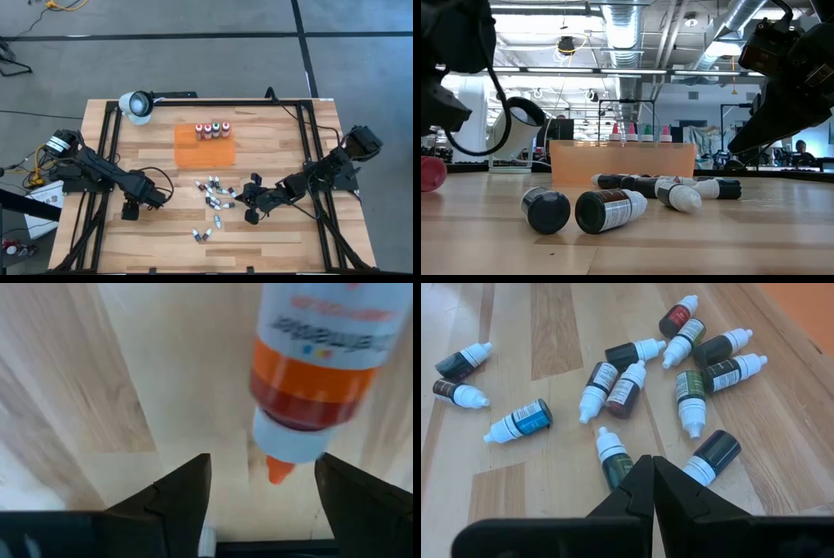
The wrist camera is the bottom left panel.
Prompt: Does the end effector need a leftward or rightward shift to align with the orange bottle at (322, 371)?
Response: Right

